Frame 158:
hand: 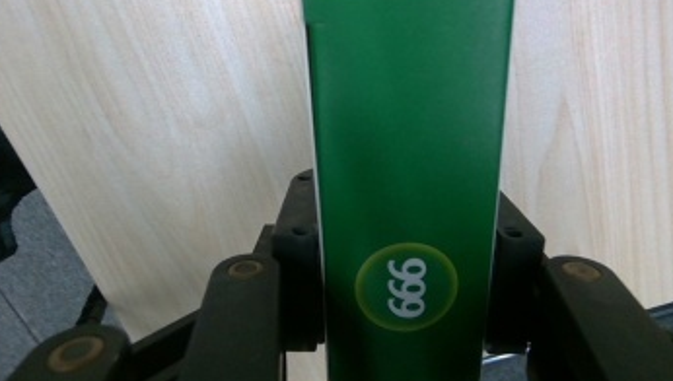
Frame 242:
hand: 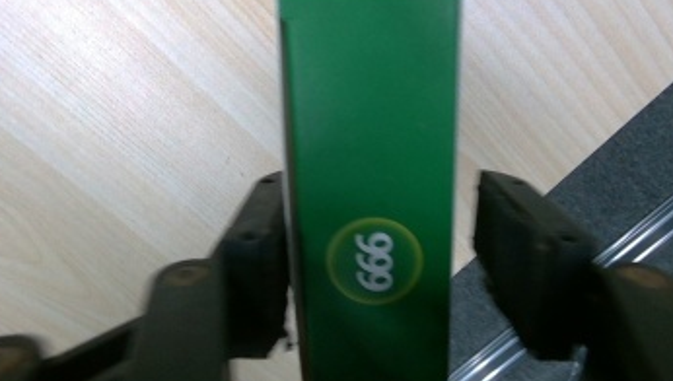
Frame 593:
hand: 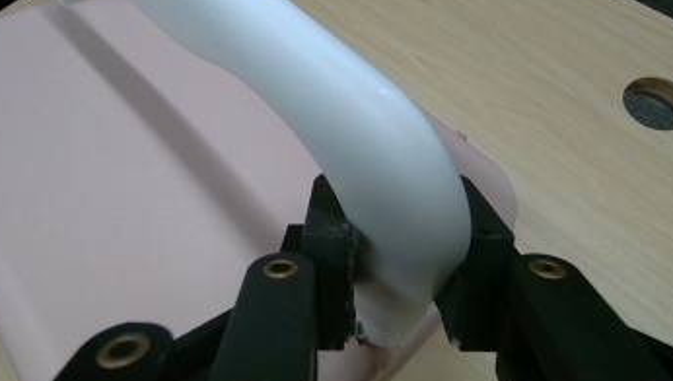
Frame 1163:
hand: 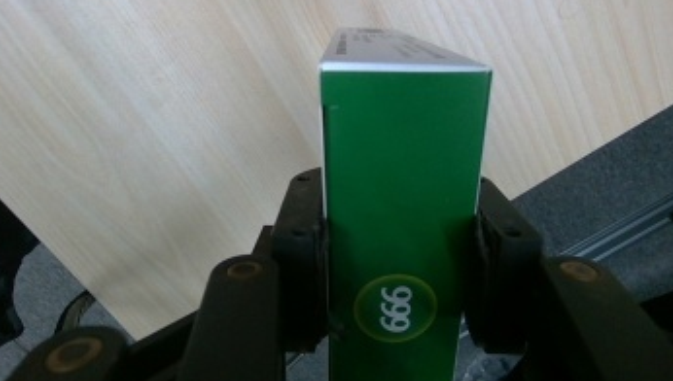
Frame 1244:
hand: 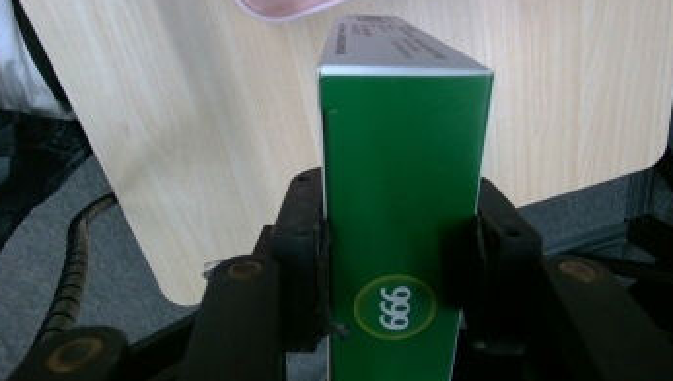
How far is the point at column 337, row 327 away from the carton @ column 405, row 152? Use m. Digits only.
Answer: 0.040
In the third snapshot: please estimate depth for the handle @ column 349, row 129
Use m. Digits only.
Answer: 0.071
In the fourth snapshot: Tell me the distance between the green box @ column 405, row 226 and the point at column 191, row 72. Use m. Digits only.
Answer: 0.226
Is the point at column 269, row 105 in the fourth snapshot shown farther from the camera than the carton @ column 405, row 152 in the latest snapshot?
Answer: Yes.
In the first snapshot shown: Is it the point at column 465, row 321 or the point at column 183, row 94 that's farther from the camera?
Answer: point at column 183, row 94
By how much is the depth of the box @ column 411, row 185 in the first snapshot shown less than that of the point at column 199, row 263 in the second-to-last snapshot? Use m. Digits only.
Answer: 0.241
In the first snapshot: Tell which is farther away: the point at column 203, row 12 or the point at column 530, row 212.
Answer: point at column 530, row 212
